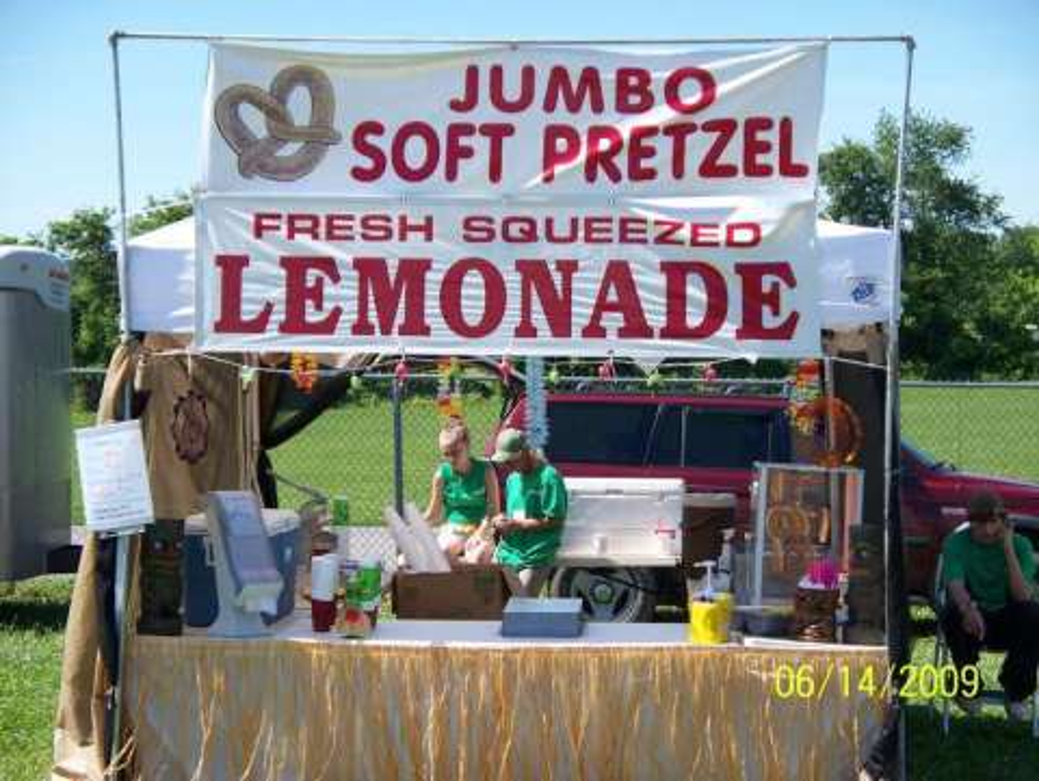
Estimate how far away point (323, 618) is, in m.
6.176
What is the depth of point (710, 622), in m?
5.945
